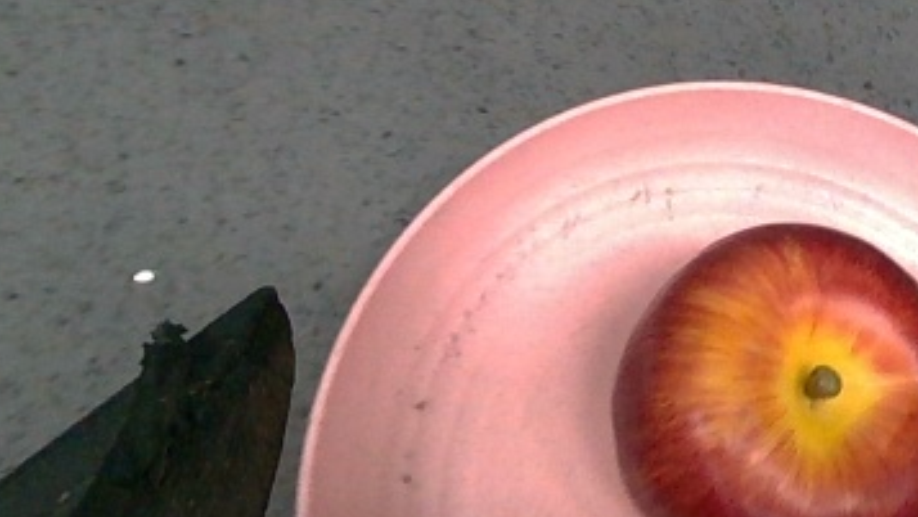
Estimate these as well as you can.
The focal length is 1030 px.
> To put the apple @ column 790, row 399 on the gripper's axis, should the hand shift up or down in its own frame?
down
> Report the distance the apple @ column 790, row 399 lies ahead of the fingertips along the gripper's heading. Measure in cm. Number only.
7.5
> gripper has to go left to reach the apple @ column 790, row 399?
no
